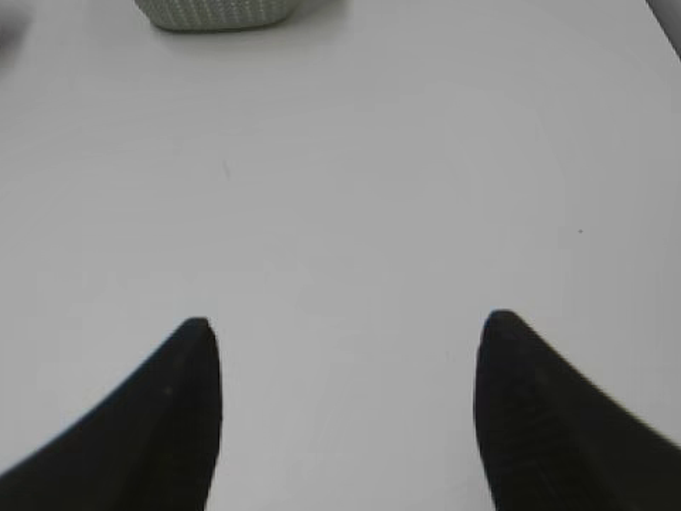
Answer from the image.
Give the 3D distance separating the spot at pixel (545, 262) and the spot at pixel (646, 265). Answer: 5 centimeters.
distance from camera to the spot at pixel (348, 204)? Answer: 42 centimeters.
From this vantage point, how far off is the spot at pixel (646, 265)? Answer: 39 centimeters.
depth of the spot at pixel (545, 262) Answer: 39 centimeters.
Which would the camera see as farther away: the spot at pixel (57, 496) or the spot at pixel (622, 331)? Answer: The spot at pixel (622, 331).
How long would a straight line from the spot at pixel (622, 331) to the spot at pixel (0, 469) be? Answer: 32 centimeters.
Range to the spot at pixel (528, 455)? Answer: 9 centimeters.
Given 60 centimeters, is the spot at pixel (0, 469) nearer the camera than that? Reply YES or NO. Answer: YES.
